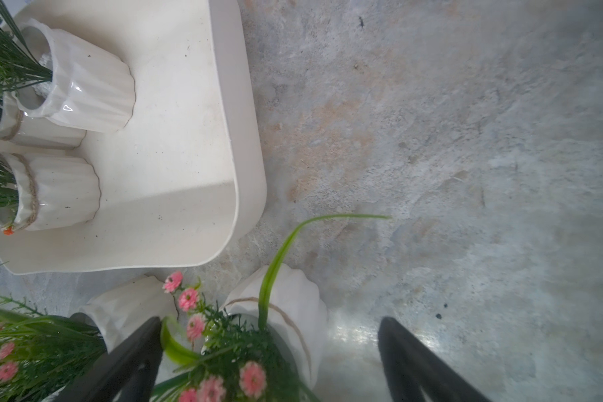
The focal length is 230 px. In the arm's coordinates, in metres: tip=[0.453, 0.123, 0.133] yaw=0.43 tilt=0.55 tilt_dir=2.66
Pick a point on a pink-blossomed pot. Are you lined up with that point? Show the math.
Pink-blossomed pot: at (296, 307)
Going straight down, the gripper lands at: (323, 253)
Offset right in the image ≈ -0.010 m
Offset up in the image ≈ -0.025 m
Image right, in the arm's axes = (cos(yaw), sin(yaw)) = (cos(0.43), sin(0.43)) = (0.909, 0.417)
Image up, in the arm's axes = (-sin(yaw), cos(yaw)) = (-0.417, 0.909)
Move = offset right × image right + offset up × image up = -0.010 × (0.909, 0.417) + (-0.025) × (-0.417, 0.909) = (0.001, -0.027) m
Goal = tip + move = (0.453, 0.123) + (0.001, -0.027) = (0.454, 0.096) m
Length of the move = √(0.001² + (-0.027)²) = 0.027 m
Lined up (within 0.02 m)? 0.027 ≥ 0.02, so no
